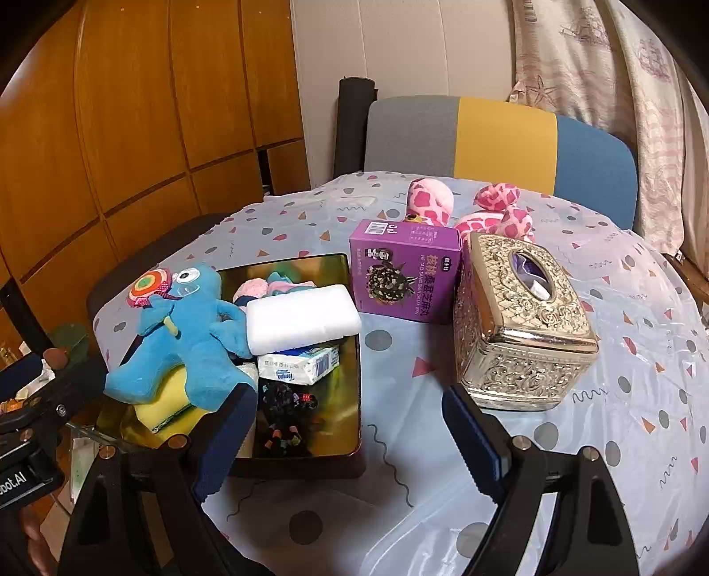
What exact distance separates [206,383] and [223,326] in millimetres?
59

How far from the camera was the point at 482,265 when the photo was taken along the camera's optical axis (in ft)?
0.735

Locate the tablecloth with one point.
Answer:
[620, 399]

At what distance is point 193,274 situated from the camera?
27.0 cm

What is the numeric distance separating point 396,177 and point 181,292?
0.785 m

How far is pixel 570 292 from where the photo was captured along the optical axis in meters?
0.189

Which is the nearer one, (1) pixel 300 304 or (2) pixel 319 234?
(1) pixel 300 304

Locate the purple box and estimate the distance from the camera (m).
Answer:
[405, 274], 0.286 m

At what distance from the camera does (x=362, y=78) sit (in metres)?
0.895

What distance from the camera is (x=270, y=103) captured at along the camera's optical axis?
1.007 metres

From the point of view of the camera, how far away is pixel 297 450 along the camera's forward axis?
0.184 meters

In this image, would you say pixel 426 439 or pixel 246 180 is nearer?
pixel 426 439

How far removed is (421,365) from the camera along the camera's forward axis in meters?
0.270

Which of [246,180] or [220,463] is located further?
[246,180]

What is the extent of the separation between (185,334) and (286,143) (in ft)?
4.399

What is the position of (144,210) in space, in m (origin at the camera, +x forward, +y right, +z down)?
(0.705, -0.710, -0.344)

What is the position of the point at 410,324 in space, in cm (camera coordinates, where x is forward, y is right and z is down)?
(31.8, 7.4, 1.8)

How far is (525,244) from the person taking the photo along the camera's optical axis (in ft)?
0.833

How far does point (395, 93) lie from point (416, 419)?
130.7cm
